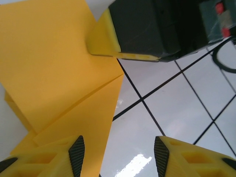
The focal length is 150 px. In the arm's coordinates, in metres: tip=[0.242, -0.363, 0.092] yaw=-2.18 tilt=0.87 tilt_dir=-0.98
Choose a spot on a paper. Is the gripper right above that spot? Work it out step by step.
Paper: pixel (55, 66)
Spot straight below the gripper: (98, 141)
Offset right in the picture ≈ -0.046 m
Offset up in the picture ≈ 0.063 m
Picture right, in the arm's axes = (cos(yaw), sin(yaw)) = (cos(-2.18), sin(-2.18)) = (-0.572, -0.820)
Picture up, in the arm's axes = (-sin(yaw), cos(yaw)) = (0.820, -0.572)
Move = offset right × picture right + offset up × picture up = -0.046 × (-0.572, -0.820) + 0.063 × (0.820, -0.572) = (0.078, 0.002) m
Target = tip + move = (0.242, -0.363) + (0.078, 0.002) = (0.320, -0.361) m
Distance to move = √(0.078² + 0.002²) = 0.078 m
Lined up (within 0.02 m)? 0.078 ≥ 0.02, so no
